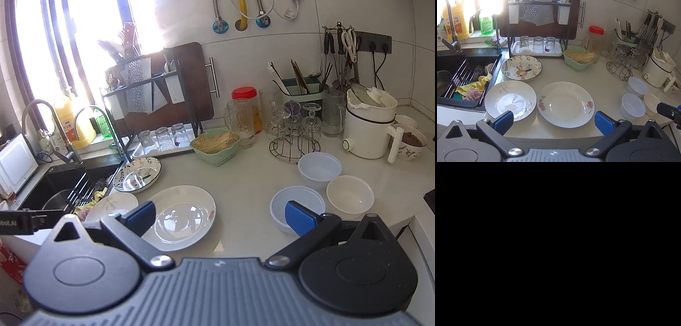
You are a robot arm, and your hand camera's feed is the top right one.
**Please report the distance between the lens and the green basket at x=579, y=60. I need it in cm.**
61.8cm

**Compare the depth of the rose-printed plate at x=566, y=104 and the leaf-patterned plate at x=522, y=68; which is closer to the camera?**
the rose-printed plate

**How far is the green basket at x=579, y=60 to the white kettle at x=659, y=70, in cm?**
46.2cm

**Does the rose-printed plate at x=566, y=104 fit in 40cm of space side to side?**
yes

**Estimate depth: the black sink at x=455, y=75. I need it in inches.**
22.0in

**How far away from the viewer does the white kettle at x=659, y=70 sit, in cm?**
56.1cm

